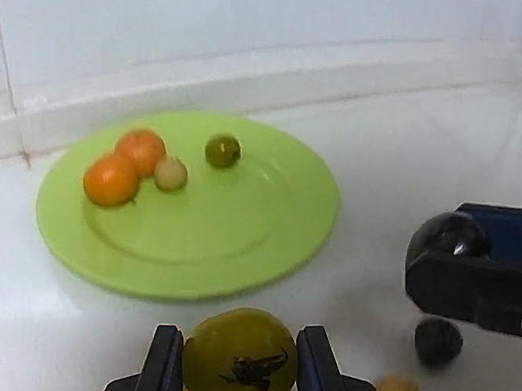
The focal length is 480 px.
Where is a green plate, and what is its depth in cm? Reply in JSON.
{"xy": [242, 225], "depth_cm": 33.6}
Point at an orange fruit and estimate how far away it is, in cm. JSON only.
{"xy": [112, 179], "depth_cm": 32.9}
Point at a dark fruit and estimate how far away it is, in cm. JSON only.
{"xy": [437, 341], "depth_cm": 23.9}
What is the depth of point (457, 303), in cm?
11.4
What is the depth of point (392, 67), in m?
0.521
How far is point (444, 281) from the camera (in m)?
0.117
